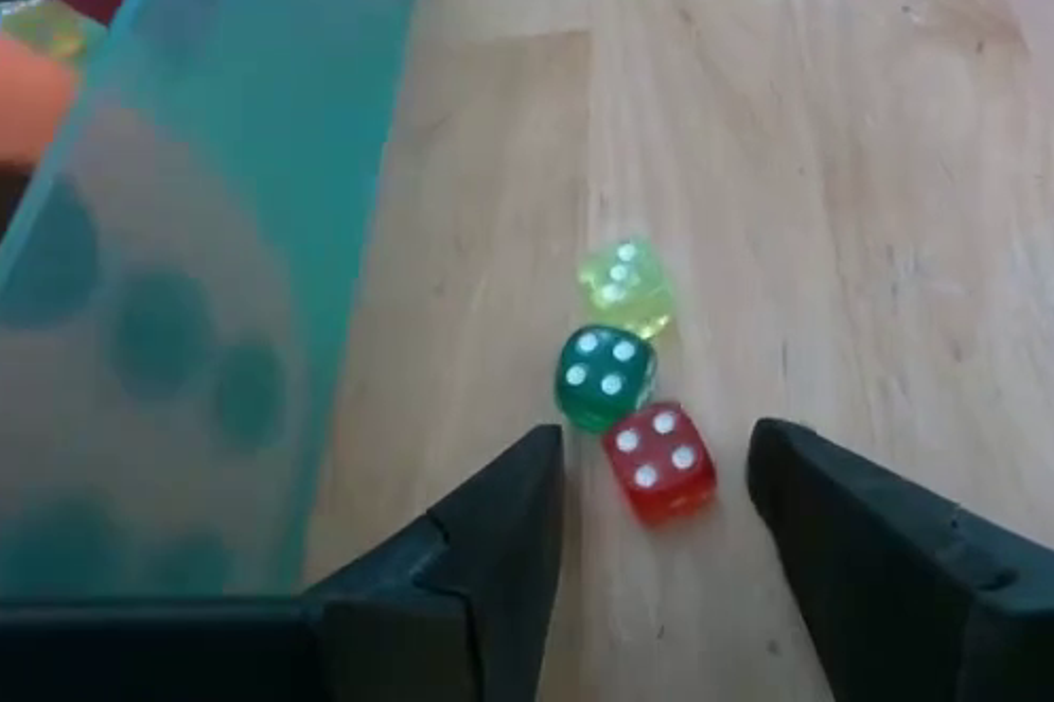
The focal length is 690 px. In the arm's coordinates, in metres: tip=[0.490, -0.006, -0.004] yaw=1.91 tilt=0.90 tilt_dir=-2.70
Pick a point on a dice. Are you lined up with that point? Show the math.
Dice: pixel (654, 444)
Where the gripper would land if lowered vertically: (664, 447)
Error right in the picture ≈ -0.001 m
Error up in the picture ≈ -0.003 m
Picture right, in the arm's axes = (cos(yaw), sin(yaw)) = (cos(1.91), sin(1.91)) = (-0.333, 0.943)
Picture up, in the arm's axes = (-sin(yaw), cos(yaw)) = (-0.943, -0.333)
Move = error right · picture right + error up · picture up = -0.001 · (-0.333, 0.943) + (-0.003) · (-0.943, -0.333) = (0.003, 0.000) m
New position = tip + move = (0.490, -0.006) + (0.003, 0.000) = (0.493, -0.006) m
Distance to move = √(0.003² + 0.000²) = 0.003 m
Lined up (within 0.02 m)? 0.003 < 0.02, so yes
